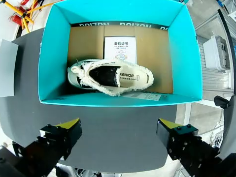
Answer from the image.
<question>dist the point at x=88, y=149 to the paper card seen at x=120, y=48?</question>
<answer>41.3 centimeters</answer>
<question>depth of the paper card seen at x=120, y=48</question>
<answer>34.1 centimeters</answer>
<question>Let me know the depth of the point at x=191, y=35.</question>
<answer>20.6 centimeters</answer>
